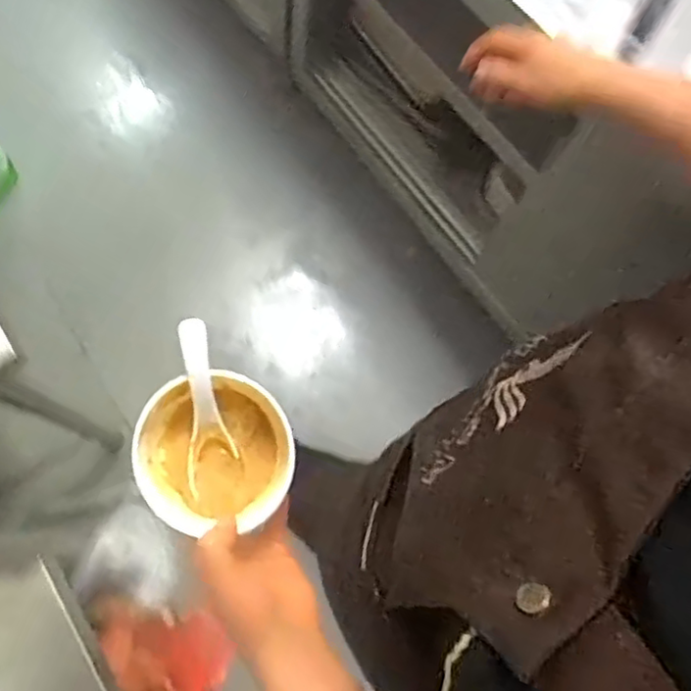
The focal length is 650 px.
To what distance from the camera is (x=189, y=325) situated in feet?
1.421

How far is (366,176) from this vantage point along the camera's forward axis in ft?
4.791

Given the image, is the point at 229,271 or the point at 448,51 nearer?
the point at 448,51

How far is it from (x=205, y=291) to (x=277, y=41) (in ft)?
2.117

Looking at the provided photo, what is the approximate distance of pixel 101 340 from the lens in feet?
4.898

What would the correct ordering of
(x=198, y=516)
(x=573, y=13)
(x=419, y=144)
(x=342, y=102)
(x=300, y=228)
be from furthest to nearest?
(x=300, y=228) → (x=342, y=102) → (x=419, y=144) → (x=573, y=13) → (x=198, y=516)

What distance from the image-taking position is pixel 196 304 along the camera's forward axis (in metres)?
1.650

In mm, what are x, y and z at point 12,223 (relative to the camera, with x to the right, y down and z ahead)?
(-807, -291, 1440)

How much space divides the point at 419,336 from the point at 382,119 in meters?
0.493

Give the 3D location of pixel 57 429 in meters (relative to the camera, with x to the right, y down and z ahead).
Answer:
(-0.578, 0.169, 1.243)

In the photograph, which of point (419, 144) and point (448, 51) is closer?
point (448, 51)

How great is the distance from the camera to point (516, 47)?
57.4cm

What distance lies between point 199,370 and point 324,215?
1.172 m

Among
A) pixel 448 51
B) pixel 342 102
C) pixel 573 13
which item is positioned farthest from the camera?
pixel 342 102

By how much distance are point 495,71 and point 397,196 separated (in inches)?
33.10

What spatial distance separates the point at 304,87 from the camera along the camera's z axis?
146.4cm

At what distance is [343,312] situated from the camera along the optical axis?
151.6 cm

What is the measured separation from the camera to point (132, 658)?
882 millimetres

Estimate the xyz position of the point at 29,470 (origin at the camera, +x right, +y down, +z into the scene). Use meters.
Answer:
(-0.624, 0.248, 1.226)

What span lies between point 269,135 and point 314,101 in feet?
0.501

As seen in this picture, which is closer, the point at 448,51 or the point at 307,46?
the point at 448,51

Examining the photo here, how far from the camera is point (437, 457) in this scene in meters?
0.427

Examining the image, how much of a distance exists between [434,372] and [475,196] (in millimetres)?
416
